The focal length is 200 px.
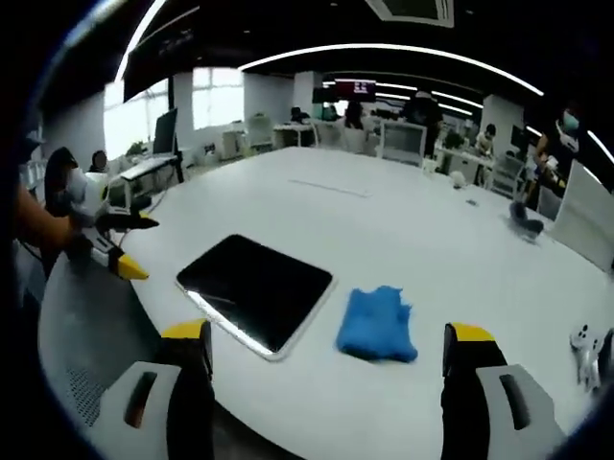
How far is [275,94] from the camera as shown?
545.5 centimetres

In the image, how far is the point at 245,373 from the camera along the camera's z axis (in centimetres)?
17.5

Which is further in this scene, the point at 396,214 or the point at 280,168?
the point at 280,168

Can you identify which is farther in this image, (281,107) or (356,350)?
(281,107)

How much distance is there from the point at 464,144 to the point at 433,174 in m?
2.461

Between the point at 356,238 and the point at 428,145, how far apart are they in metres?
1.865

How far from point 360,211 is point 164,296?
467mm

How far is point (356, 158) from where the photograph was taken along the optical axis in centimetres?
105.5

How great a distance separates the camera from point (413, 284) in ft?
0.979

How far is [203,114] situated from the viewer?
12.759 ft

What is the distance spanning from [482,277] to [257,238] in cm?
46.3

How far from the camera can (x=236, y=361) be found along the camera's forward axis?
0.607 ft

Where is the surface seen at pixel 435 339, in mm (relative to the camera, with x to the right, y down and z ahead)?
(152, 140, 210)

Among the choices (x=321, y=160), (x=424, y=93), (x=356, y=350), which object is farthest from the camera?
(x=424, y=93)

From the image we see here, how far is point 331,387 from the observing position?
0.553 ft

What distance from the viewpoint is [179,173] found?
35.63 inches

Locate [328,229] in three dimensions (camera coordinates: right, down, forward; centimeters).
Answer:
(1.7, -1.0, 42.9)
